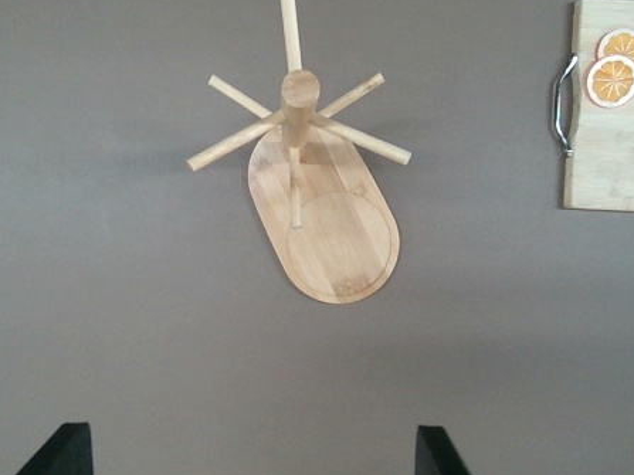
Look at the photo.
- Under 800 mm from the camera, the spot at (311,82)?
- yes
- How much distance separates the camera from the spot at (481,94)? Roughly is fine.
- 649 mm
- Is the spot at (552,87) at less than 300 mm from the camera?
- no
- Kindly provide the distance between the spot at (180,424) and the spot at (341,216). Roughly is fine.
- 306 mm
- distance from camera to the spot at (532,438)? Roughly is fine.
- 659 mm
- What's the depth of the spot at (341,216) in this frame? Roughly is fine.
- 630 mm
- Please report the distance between the lens and the spot at (484,386). Roughly is fine.
- 654 mm
- Please compute the straight-line distance between the spot at (552,87) and the spot at (481,94). Roughly is fine.
- 84 mm
